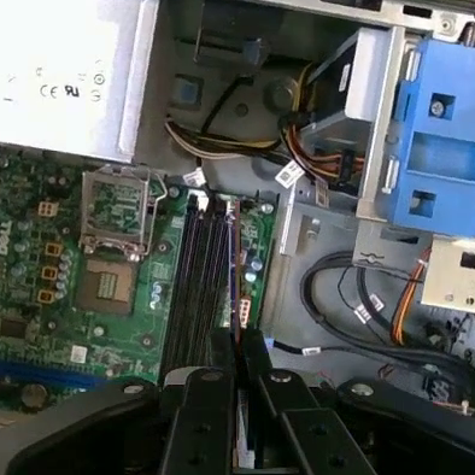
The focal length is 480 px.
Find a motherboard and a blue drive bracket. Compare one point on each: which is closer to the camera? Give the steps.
Motherboard: at (84, 259), depth: about 36.6 cm
Blue drive bracket: at (449, 111), depth: about 20.9 cm
Comparison: 20.9 < 36.6
Closer: blue drive bracket
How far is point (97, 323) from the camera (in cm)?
37.1
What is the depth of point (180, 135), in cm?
34.9
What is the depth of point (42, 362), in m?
0.373
